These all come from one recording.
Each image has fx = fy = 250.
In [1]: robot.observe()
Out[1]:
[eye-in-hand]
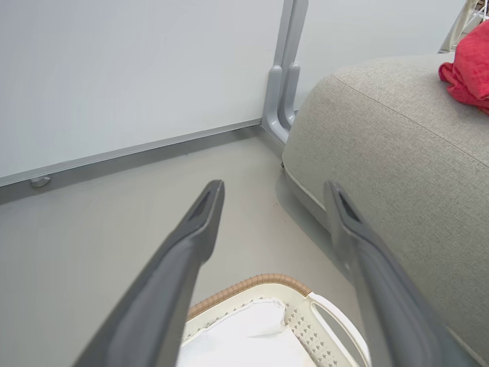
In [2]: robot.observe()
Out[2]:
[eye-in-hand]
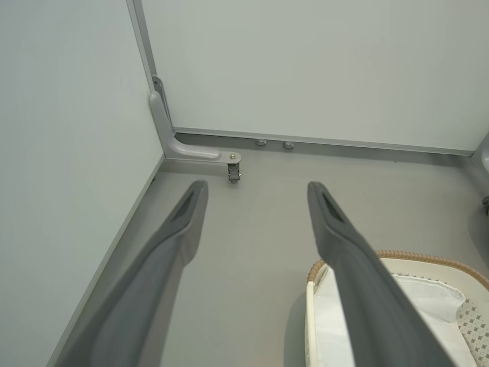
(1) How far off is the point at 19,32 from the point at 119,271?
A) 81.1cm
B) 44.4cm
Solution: B)
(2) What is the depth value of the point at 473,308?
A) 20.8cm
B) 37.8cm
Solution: B)
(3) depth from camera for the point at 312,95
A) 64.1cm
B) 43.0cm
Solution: A)
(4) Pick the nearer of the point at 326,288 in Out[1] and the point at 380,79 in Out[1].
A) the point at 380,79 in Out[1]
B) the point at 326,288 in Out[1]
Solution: A)
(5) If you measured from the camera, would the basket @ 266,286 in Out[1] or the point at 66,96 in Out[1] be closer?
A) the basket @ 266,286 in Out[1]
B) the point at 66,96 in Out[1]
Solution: A)
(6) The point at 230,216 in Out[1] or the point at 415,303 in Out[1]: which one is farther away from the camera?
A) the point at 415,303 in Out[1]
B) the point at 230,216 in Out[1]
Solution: B)
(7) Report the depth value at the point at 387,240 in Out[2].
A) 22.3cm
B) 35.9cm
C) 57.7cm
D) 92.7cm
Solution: C)
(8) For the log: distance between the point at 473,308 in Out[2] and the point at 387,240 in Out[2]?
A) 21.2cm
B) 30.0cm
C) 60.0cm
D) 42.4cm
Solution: A)
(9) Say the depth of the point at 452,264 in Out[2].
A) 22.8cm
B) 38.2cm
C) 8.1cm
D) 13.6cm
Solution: B)
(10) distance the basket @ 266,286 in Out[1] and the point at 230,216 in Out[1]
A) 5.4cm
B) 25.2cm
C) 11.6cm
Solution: B)
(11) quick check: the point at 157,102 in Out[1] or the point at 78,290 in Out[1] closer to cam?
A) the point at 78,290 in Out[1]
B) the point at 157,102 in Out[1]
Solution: A)
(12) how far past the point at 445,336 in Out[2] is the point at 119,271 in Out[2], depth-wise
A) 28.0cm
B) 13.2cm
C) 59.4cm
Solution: B)
